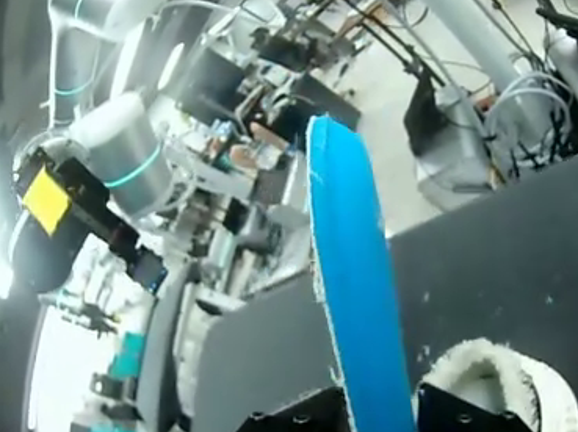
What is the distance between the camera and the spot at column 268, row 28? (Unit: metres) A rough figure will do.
3.7 m
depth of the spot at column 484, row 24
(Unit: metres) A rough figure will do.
0.6 m
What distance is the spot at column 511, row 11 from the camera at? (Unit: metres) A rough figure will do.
1.4 m
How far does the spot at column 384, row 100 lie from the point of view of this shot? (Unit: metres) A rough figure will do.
2.1 m
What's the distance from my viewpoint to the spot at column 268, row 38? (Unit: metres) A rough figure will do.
3.5 m
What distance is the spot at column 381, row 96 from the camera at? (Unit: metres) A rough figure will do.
2.2 m
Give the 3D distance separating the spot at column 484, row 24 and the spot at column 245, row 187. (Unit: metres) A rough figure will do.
1.8 m
